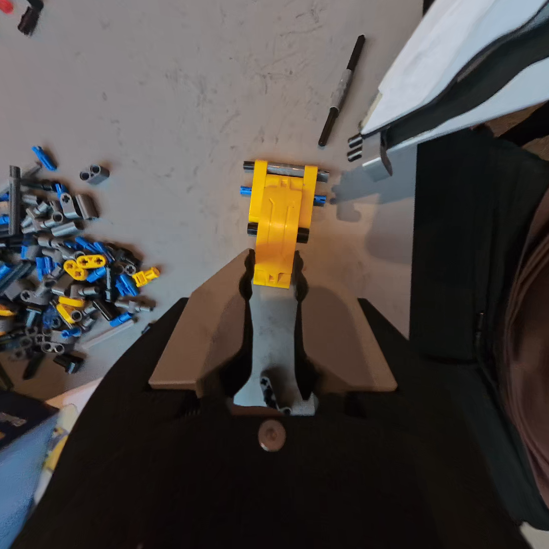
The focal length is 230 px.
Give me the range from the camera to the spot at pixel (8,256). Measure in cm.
approximately 15.6 cm
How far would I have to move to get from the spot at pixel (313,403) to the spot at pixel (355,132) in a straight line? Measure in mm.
approximately 183 mm
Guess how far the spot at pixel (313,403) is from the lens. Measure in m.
approximately 0.158 m
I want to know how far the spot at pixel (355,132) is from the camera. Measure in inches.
approximately 5.9 in
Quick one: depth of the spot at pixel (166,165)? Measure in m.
approximately 0.154 m
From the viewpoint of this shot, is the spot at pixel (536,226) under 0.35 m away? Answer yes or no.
yes
